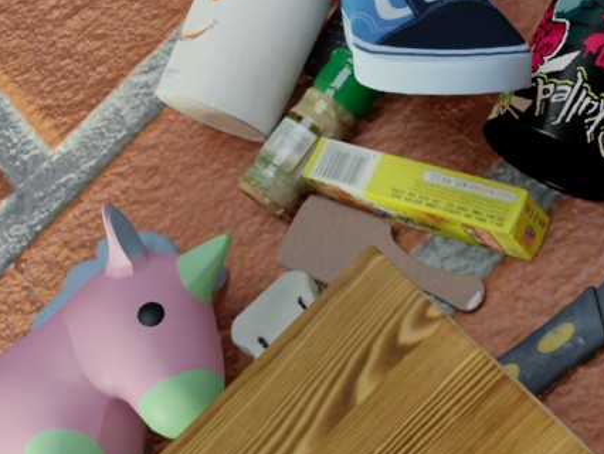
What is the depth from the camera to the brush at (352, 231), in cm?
77.0
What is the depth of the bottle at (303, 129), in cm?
81.7
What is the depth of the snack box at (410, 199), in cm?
76.3
